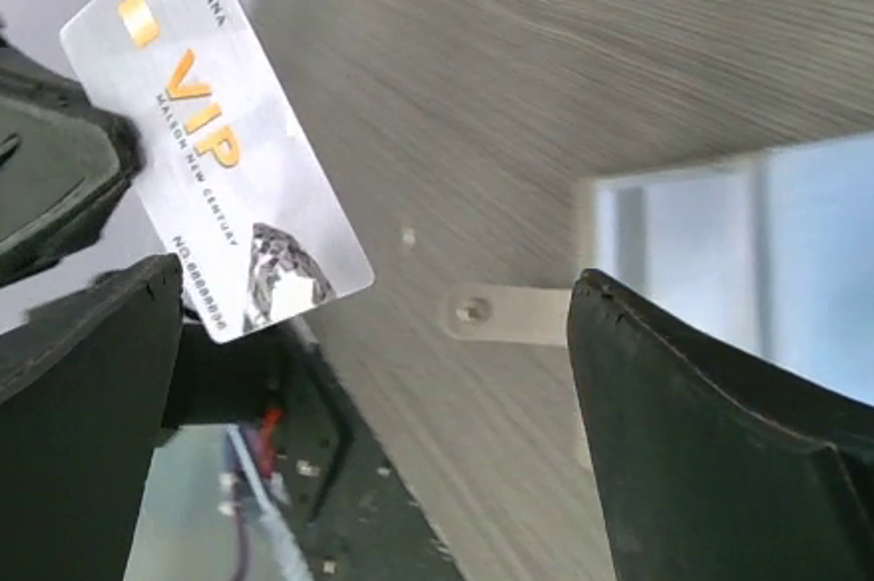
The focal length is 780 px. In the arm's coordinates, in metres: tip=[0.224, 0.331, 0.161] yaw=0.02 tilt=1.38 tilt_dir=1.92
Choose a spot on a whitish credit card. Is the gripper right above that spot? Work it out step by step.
Whitish credit card: pixel (164, 48)
Spot straight below the gripper: (780, 332)
Gap right in the picture: about -0.029 m
Gap up in the picture: about 0.053 m
Picture right, in the arm's axes = (cos(yaw), sin(yaw)) = (cos(0.02), sin(0.02)) = (1.000, 0.020)
Picture up, in the arm's axes = (-sin(yaw), cos(yaw)) = (-0.020, 1.000)
Move = gap right * picture right + gap up * picture up = -0.029 * (1.000, 0.020) + 0.053 * (-0.020, 1.000) = (-0.030, 0.052) m
Goal = tip + move = (0.224, 0.331) + (-0.030, 0.052) = (0.194, 0.383) m
Length of the move = sqrt((-0.030)^2 + 0.052^2) = 0.060 m
Lined up (within 0.02 m)? 0.060 >= 0.02, so no
